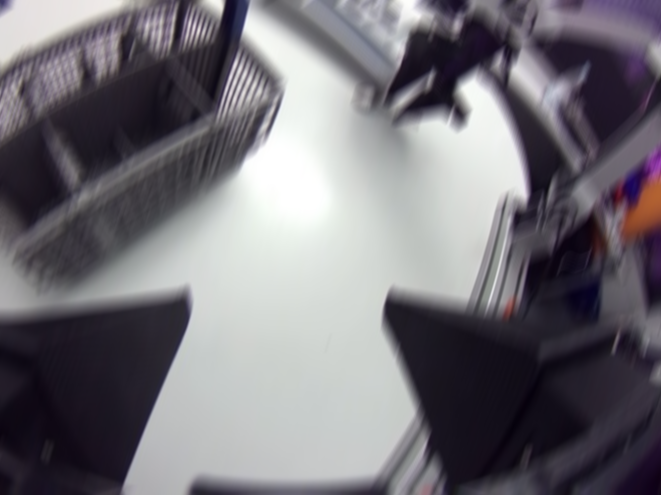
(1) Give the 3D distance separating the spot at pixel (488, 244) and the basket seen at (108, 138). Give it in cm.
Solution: 51.2cm
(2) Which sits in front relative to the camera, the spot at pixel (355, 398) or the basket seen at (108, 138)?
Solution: The basket seen at (108, 138)
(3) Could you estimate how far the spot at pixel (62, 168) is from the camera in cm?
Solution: 12.7cm
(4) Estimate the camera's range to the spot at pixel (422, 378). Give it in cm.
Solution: 8.5cm
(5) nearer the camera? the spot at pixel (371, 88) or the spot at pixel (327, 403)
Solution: The spot at pixel (327, 403)
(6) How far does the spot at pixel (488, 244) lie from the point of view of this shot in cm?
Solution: 45.9cm
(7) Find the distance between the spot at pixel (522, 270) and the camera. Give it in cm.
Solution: 43.4cm
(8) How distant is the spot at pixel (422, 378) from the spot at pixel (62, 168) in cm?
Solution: 20.4cm
